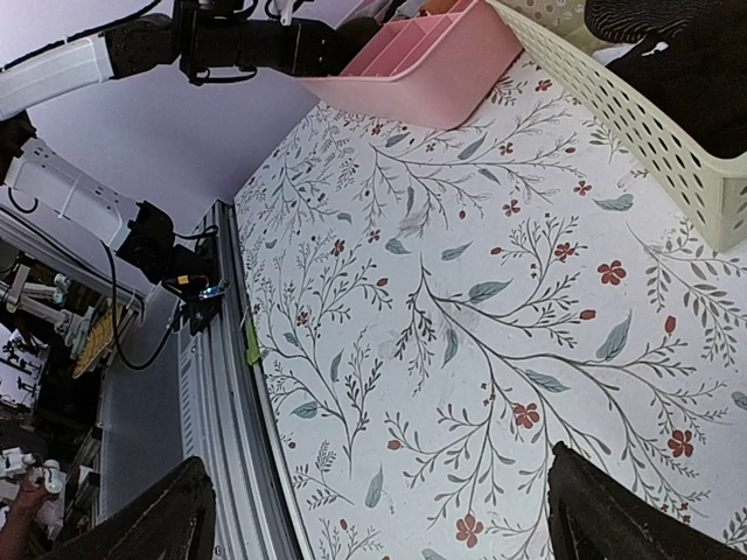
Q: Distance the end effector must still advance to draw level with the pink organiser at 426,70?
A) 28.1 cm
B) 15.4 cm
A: A
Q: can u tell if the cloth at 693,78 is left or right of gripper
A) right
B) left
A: A
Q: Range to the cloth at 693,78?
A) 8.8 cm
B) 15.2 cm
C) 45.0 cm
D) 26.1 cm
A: B
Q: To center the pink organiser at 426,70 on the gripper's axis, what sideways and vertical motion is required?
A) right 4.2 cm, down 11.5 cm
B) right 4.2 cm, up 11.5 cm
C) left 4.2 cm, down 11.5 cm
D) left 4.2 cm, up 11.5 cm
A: B
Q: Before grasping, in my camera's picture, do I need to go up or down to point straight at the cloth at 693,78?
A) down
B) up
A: B
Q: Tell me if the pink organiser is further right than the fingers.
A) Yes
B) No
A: A
